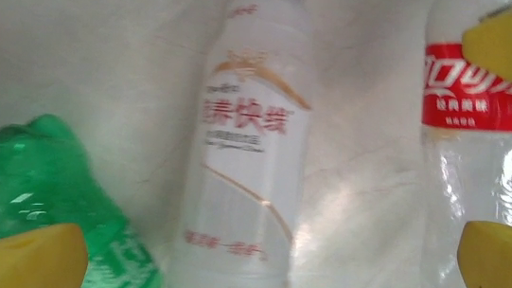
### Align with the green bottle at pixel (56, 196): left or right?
Going by the photo, left.

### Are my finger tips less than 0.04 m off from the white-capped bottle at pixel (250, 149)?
no

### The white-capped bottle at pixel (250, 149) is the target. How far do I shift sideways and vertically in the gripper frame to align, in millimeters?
You'd move 10 mm to the left and 33 mm down.

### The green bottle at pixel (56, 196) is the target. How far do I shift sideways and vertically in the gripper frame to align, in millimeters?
The sideways and vertical offset from the gripper's axis to the green bottle at pixel (56, 196) is 98 mm to the left and 41 mm down.

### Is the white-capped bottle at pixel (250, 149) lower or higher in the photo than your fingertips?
In the photo, the white-capped bottle at pixel (250, 149) appears higher than the fingertips.

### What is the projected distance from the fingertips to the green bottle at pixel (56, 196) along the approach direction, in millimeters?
Still 66 mm.

